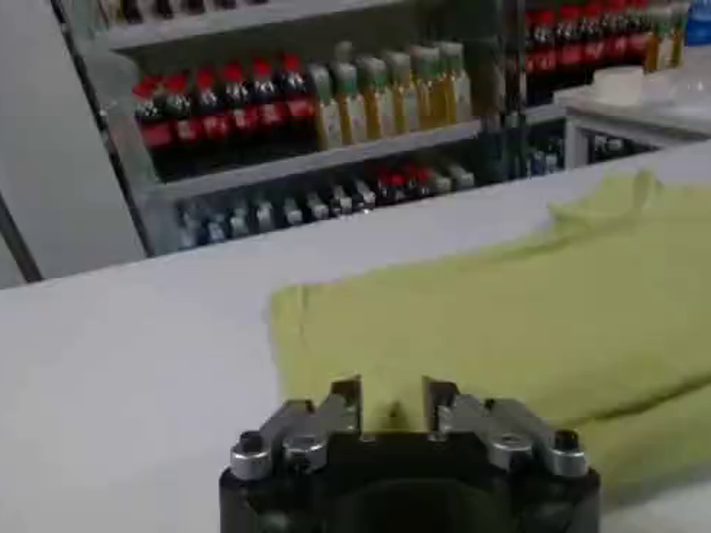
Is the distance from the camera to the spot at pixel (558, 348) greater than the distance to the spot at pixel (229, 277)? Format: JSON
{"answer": false}
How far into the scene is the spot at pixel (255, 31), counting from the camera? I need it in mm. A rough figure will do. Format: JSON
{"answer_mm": 1389}
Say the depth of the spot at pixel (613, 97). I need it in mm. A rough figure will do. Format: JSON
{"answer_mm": 1006}
